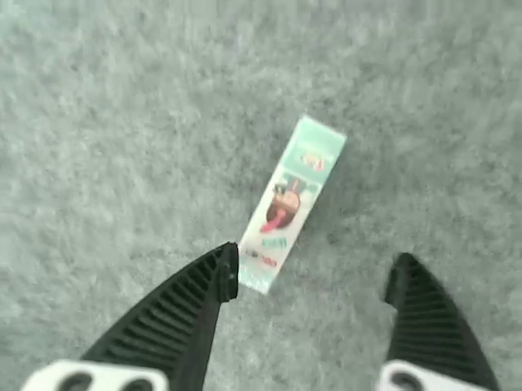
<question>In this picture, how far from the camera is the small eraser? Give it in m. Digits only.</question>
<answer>0.129</answer>
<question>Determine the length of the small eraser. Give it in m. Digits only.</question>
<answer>0.068</answer>
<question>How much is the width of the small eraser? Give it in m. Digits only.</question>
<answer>0.018</answer>
